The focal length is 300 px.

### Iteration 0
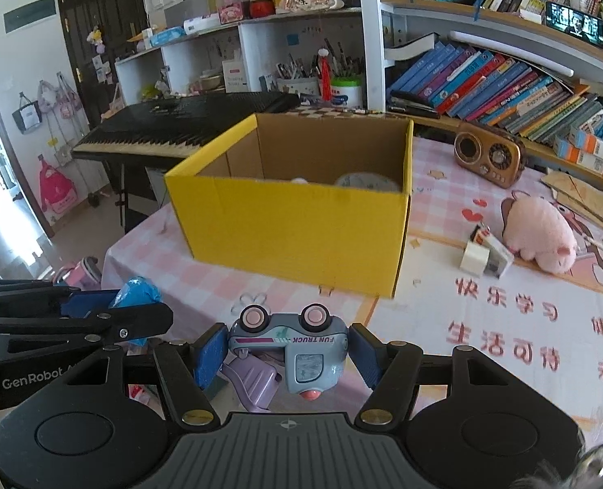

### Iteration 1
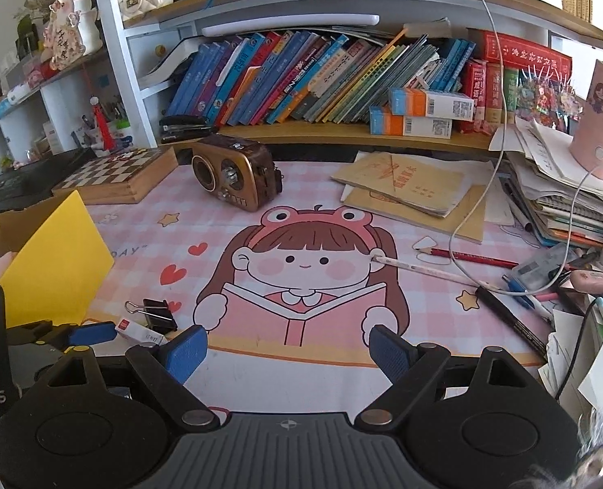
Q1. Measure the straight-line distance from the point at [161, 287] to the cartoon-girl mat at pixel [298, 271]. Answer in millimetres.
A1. The direct distance between the point at [161, 287] and the cartoon-girl mat at pixel [298, 271] works out to 154 millimetres.

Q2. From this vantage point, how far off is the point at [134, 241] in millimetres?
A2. The point at [134, 241] is at a depth of 389 millimetres.

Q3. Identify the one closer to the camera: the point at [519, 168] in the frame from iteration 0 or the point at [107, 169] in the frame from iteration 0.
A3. Of the point at [519, 168] in the frame from iteration 0 and the point at [107, 169] in the frame from iteration 0, the one in front from the camera's view is the point at [519, 168] in the frame from iteration 0.

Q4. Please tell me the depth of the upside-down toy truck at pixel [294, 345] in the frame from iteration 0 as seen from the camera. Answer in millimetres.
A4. The upside-down toy truck at pixel [294, 345] in the frame from iteration 0 is at a depth of 122 millimetres.

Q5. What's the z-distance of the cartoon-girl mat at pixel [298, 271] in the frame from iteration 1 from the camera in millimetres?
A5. The camera sees the cartoon-girl mat at pixel [298, 271] in the frame from iteration 1 at a depth of 316 millimetres.

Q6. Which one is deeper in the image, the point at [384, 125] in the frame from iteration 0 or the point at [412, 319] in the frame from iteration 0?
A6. Of the point at [412, 319] in the frame from iteration 0 and the point at [384, 125] in the frame from iteration 0, the more remote from the camera is the point at [384, 125] in the frame from iteration 0.

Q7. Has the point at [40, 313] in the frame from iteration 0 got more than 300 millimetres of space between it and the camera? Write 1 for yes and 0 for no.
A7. 0

